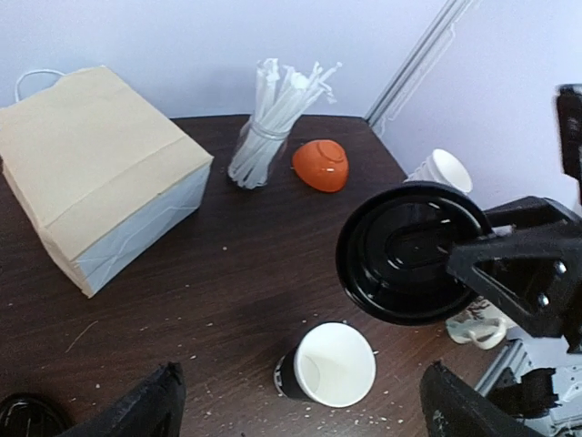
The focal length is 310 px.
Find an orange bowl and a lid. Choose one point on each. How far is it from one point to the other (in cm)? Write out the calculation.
Orange bowl: at (320, 161), depth ≈ 54.8 cm
Lid: at (396, 240), depth ≈ 16.9 cm
Offset in the image plane ≈ 12.9 cm
Depth offset = 54.8 − 16.9 = 37.9 cm
Straight-line distance = √(offset in the image plane² + depth offset²) = √(12.9² + 37.9²) = 40.0 cm
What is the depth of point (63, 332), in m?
0.270
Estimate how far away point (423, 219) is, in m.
0.159
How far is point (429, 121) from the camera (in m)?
0.714
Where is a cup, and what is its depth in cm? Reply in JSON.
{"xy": [330, 370], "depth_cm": 28.0}
